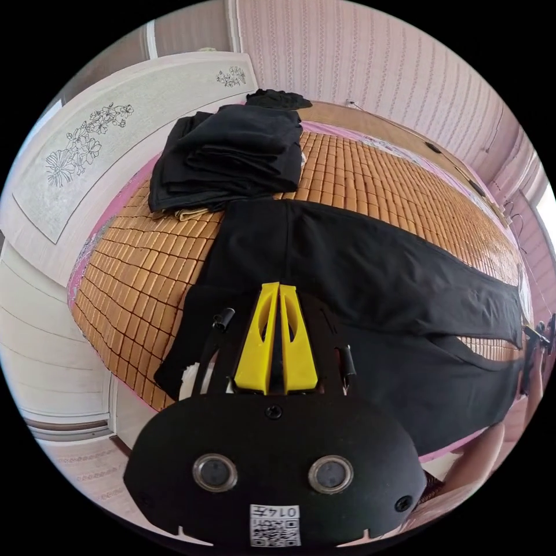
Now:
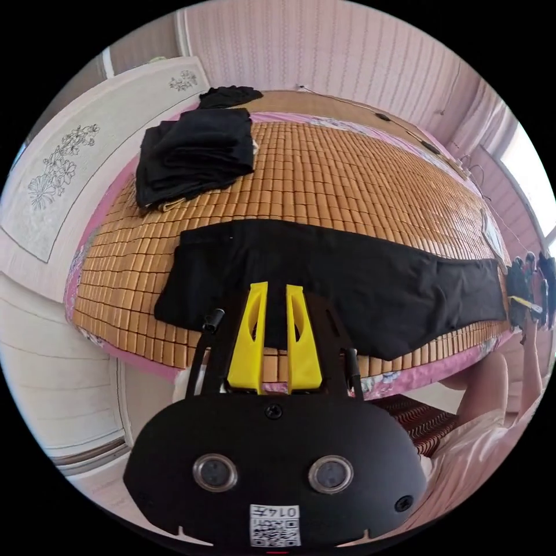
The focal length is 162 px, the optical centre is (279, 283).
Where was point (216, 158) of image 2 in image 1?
[253, 166]
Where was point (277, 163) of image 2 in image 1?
[327, 184]
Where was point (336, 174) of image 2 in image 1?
[394, 211]
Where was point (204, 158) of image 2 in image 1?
[236, 163]
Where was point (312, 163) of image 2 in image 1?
[367, 192]
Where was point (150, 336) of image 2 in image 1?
[141, 372]
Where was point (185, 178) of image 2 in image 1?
[210, 185]
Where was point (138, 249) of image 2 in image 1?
[144, 261]
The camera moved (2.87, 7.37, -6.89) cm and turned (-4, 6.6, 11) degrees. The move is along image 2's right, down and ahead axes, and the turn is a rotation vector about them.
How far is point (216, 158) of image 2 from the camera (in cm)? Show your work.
In image 1: (253, 166)
Lens distortion: too large to triangulate
Depth ≈ 26.7 cm
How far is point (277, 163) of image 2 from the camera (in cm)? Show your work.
In image 1: (327, 184)
Lens distortion: too large to triangulate
Depth ≈ 36.9 cm
